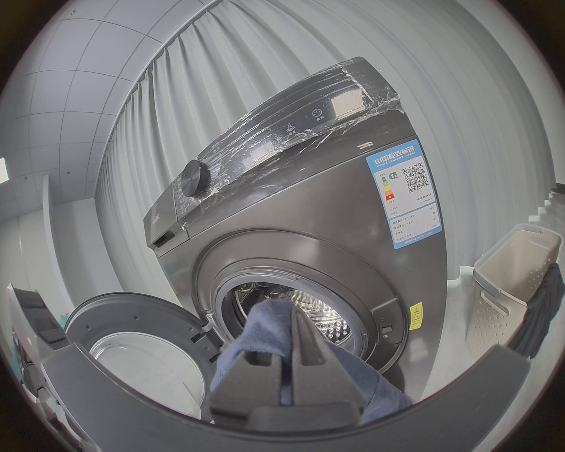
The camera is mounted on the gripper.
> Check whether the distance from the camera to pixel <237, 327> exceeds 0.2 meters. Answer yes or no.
yes
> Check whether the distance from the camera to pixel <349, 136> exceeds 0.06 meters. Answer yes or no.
yes
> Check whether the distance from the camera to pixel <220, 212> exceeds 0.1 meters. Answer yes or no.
yes
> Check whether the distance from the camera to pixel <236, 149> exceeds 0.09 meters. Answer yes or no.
yes
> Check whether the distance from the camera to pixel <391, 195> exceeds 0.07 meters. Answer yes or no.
yes
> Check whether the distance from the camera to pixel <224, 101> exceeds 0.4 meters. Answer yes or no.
yes
